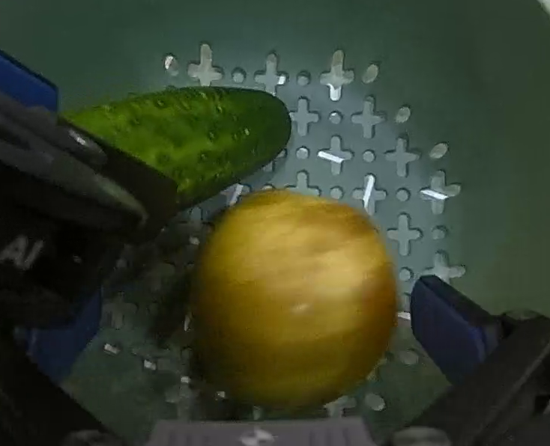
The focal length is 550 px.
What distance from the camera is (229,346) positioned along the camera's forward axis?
0.451ft

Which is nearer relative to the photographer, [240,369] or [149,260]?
[240,369]

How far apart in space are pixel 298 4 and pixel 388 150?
0.067 m

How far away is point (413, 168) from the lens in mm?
215

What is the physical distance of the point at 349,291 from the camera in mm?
139

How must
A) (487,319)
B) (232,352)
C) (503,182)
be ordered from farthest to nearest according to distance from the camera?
(503,182) > (232,352) > (487,319)

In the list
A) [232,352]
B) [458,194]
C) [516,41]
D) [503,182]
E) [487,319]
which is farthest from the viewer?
[458,194]

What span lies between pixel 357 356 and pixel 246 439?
3.27 inches

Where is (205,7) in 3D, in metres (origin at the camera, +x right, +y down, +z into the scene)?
(-0.026, -0.079, 0.197)

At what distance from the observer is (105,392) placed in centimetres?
19.1

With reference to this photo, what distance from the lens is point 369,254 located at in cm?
14.1

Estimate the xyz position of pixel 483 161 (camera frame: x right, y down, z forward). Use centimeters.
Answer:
(7.5, -2.1, 19.1)

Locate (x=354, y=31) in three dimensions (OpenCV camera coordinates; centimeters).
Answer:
(3.0, -7.2, 20.3)

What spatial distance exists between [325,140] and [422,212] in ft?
0.157

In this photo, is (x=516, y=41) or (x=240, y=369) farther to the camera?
(x=516, y=41)

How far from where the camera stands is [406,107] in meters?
0.215

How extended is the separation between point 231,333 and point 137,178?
47 millimetres

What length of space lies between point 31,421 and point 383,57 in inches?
7.25

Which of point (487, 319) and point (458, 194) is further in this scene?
point (458, 194)

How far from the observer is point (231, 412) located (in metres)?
0.194

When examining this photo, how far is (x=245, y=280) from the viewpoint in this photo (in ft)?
0.454

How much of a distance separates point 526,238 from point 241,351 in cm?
9.9

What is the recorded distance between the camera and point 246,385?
0.454 feet
